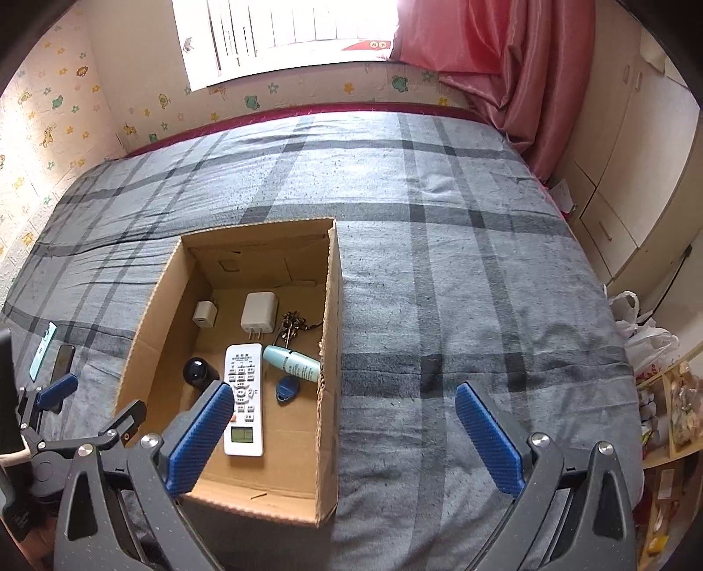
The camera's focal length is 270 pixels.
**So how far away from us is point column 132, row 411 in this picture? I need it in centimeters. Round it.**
Around 14 centimeters.

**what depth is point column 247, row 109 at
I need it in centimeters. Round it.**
About 102 centimeters.

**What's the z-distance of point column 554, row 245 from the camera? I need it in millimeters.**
Looks like 396 millimeters.

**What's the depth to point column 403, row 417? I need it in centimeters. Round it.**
Close to 28 centimeters.

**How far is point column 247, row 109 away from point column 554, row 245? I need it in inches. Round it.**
They're about 55 inches apart.

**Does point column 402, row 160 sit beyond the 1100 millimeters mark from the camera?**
No

